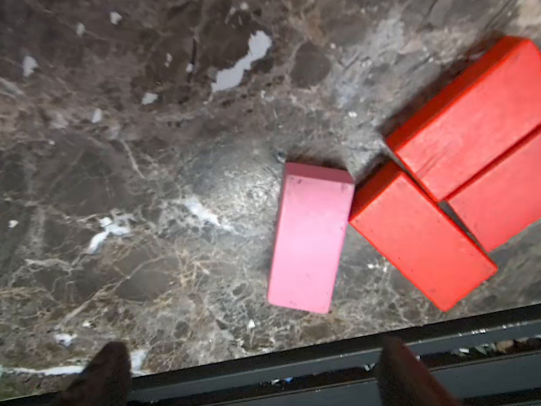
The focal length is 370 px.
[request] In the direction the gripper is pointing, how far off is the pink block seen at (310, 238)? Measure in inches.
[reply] 2.5
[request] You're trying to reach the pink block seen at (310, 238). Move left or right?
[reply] right
